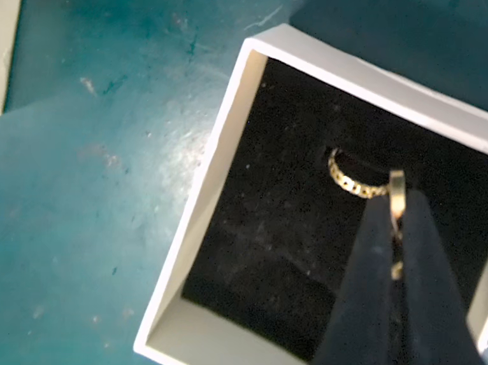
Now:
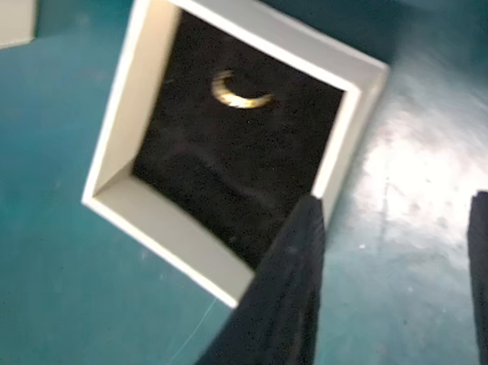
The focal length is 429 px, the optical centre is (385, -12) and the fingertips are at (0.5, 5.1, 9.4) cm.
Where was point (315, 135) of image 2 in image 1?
[469, 224]
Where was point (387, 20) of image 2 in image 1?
out of view
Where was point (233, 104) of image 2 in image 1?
[356, 193]
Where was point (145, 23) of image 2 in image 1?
[236, 94]
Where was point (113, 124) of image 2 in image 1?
[183, 238]
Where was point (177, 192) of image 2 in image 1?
[260, 315]
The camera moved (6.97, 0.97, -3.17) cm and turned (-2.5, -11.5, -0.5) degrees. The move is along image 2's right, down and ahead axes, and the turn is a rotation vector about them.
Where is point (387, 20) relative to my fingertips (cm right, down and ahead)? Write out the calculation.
In image 1: out of view, so can't triangulate
Depth ≈ 16.1 cm
Right of the camera = (x - centre x) · depth / focal length = (387 - 385) · 16.1 / 429 = 0.1 cm
Down from the camera = (y - centre y) · depth / focal length = (20 - (-12)) · 16.1 / 429 = 1.2 cm
From the fingertips = (right, down, depth) - fingertips = (0.1, 1.2, 16.1) - (0.5, 5.1, 9.4) = (-0.4, -3.9, 6.7) cm
Between the fingers? no
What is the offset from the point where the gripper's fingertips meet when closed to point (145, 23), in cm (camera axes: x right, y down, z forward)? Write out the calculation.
In image 1: (236, 94)
Lens distortion: small
Corrected for the turn = (236, 94) rotated by (2.5, 11.5, 0.5) degrees = (328, 69)
Shift in x = 328 - 145 = 183 px
Pixels from centre = 328 - 385 = -57 px
Depth = (focal length · move right - pixels from centre · move ahead) / shift = (429 · 6.97 - (-57) · (-3.17)) / 183 = (2990.13 - 180.69) / 183 = 2809.44 / 183 = 15.4 cm
Right of the camera = (x - centre x) · depth / focal length = (145 - 385) · 15.4 / 429 = -8.6 cm
Down from the camera = (y - centre y) · depth / focal length = (23 - (-12)) · 15.4 / 429 = 1.3 cm
From the fingertips = (right, down, depth) - fingertips = (-8.6, 1.3, 15.4) - (0.5, 5.1, 9.4) = (-9.1, -3.8, 6.0) cm
Between the fingers? no
